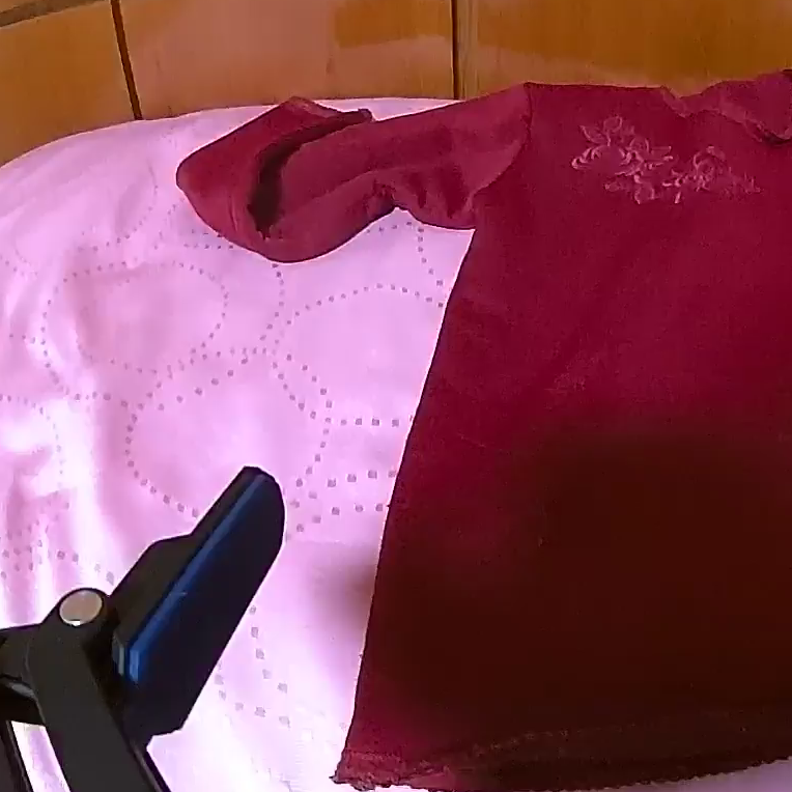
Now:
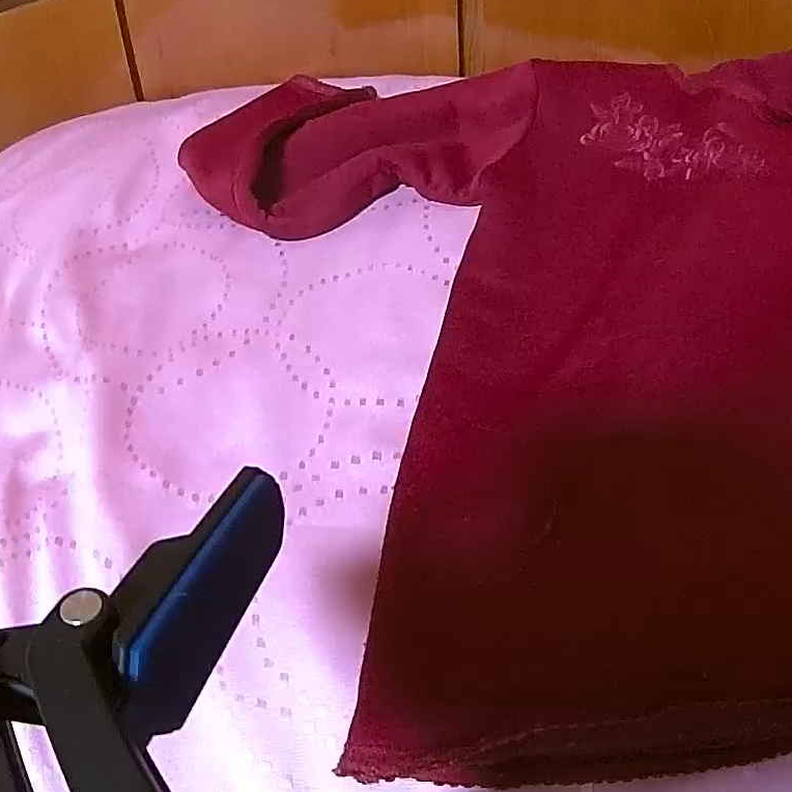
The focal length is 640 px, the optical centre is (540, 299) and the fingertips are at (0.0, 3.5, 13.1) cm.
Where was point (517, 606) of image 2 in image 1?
[509, 617]
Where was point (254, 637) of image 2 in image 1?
[253, 648]
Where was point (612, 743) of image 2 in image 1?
[603, 750]
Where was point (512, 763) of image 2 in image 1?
[506, 768]
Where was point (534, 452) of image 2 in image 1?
[526, 469]
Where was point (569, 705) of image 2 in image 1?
[559, 714]
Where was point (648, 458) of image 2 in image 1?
[638, 474]
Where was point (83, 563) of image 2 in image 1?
[85, 576]
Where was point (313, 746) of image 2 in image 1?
[311, 754]
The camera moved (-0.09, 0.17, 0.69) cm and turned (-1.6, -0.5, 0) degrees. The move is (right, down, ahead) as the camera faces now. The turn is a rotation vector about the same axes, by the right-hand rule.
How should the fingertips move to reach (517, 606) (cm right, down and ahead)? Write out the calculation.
In image 1: (509, 617)
Lens distortion: too large to triangulate
Depth by eye ≈ 19.4 cm
Right of the camera ≈ -0.8 cm
Down from the camera ≈ 10.2 cm
Offset = (right, down, depth) − fingertips = (-0.8, 10.2, 19.4) − (0.0, 3.5, 13.1) = (-0.8, 6.7, 6.3) cm
Between the fingers? no
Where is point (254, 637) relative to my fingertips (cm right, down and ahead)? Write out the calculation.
In image 1: (253, 648)
Lens distortion: too large to triangulate
Depth by eye ≈ 18.4 cm
Right of the camera ≈ -10.0 cm
Down from the camera ≈ 11.8 cm
Offset = (right, down, depth) − fingertips = (-10.0, 11.8, 18.4) − (0.0, 3.5, 13.1) = (-10.0, 8.3, 5.3) cm
Between the fingers? no
